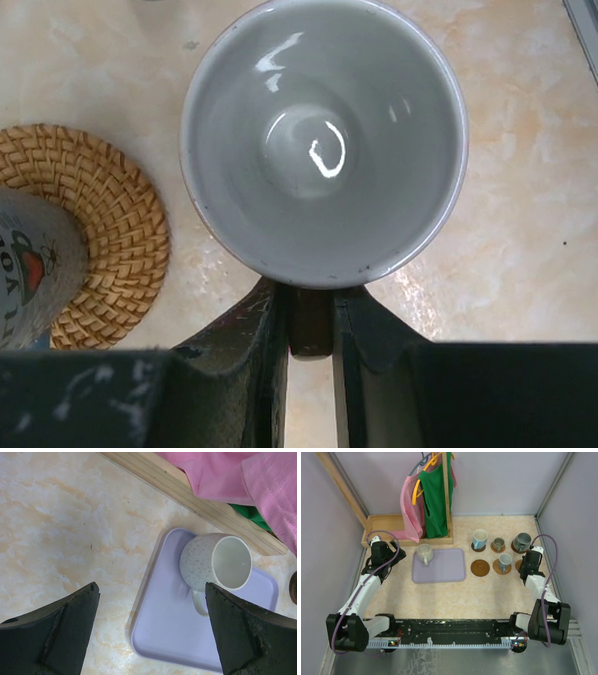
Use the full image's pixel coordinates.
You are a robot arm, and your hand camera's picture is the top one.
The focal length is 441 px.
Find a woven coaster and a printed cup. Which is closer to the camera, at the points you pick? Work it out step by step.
Woven coaster: at (102, 218), depth ~ 19.3 cm
Printed cup: at (11, 263), depth ~ 11.8 cm
Depths: 11.8 < 19.3
Closer: printed cup
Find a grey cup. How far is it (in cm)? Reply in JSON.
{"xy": [322, 138], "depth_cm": 12.8}
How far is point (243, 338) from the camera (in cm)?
8.3
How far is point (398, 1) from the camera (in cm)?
20.3
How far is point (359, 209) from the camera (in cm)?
11.9
